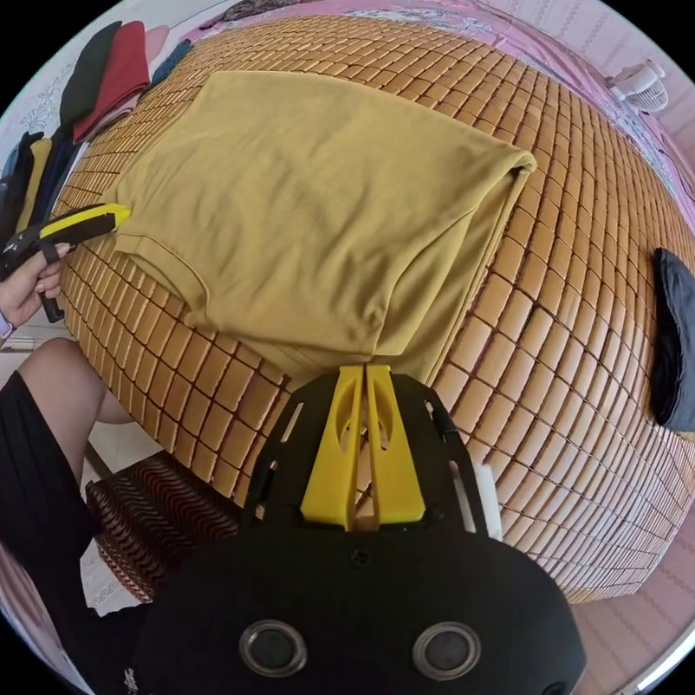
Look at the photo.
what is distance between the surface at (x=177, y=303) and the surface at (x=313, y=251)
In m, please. Approximately 0.143 meters
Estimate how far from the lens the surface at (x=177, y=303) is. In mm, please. Approximately 206 millimeters
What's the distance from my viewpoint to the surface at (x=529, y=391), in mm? Approximately 171 millimeters
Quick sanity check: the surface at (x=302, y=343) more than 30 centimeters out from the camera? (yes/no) No
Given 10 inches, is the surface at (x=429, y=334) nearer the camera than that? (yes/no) Yes
